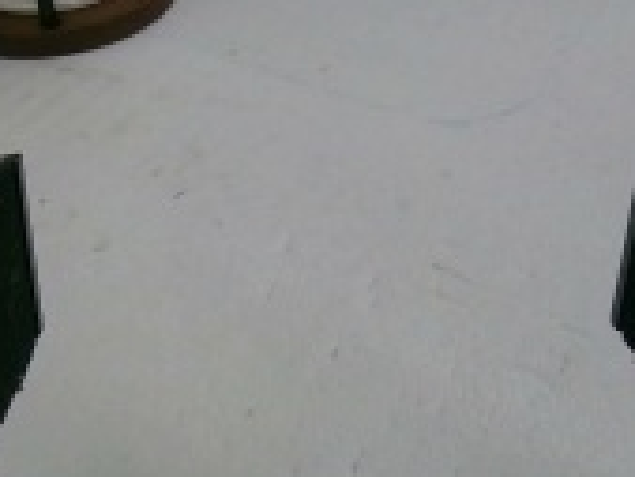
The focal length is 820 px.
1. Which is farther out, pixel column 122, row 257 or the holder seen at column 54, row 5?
Of pixel column 122, row 257 and the holder seen at column 54, row 5, the more remote from the camera is the holder seen at column 54, row 5.
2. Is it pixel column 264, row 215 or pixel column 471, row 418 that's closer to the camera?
When pixel column 264, row 215 and pixel column 471, row 418 are compared by distance to the camera, the closer is pixel column 471, row 418.
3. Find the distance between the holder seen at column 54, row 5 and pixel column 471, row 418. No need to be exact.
The estimated distance from pixel column 471, row 418 to the holder seen at column 54, row 5 is 0.23 m.
